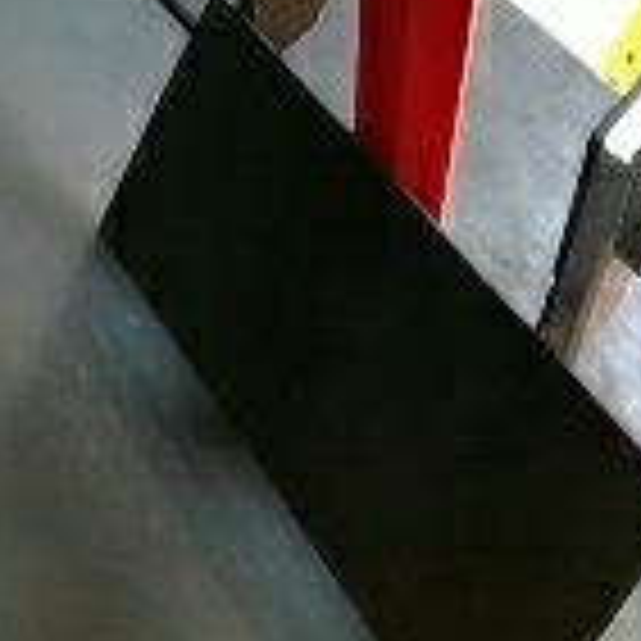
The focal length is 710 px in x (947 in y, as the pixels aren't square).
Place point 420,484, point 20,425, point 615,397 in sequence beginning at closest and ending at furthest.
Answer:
point 20,425, point 420,484, point 615,397

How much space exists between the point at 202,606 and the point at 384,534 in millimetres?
37

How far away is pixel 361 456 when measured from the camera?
0.423 ft

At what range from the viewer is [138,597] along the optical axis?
0.09 m

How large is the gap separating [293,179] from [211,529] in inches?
2.09

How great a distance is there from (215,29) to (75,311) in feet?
0.17

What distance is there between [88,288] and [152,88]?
0.543ft

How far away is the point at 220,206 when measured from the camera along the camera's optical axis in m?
0.15

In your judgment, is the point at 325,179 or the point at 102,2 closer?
the point at 325,179

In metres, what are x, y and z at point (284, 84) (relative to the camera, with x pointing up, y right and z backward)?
(0.035, -0.007, -0.142)

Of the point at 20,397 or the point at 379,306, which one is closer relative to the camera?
the point at 20,397

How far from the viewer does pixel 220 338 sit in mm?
146

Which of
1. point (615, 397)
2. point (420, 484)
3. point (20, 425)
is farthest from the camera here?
point (615, 397)

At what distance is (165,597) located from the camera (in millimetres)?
97

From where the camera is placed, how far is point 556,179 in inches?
16.25

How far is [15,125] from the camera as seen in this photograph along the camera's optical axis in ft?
0.57

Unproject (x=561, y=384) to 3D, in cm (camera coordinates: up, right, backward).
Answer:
(-0.8, 3.9, -11.3)

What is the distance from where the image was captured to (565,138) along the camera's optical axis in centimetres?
43.1

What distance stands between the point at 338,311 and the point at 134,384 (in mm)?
38

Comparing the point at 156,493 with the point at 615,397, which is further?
the point at 615,397

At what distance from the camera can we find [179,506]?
0.11 meters

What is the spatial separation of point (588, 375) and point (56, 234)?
0.28m

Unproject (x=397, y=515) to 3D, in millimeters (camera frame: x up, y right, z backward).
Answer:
(-26, 14, -125)
